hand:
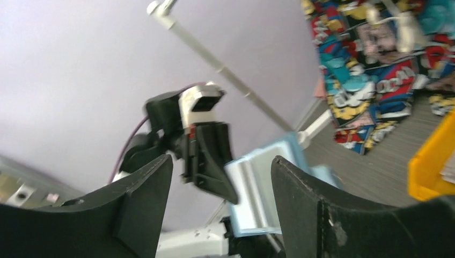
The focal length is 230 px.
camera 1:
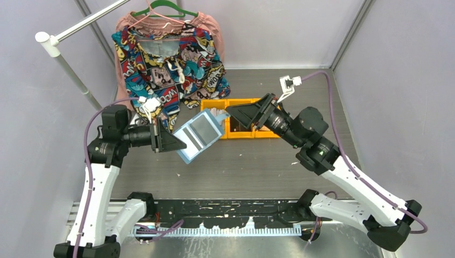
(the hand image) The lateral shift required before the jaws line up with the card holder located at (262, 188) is fifty millimetres to the right.
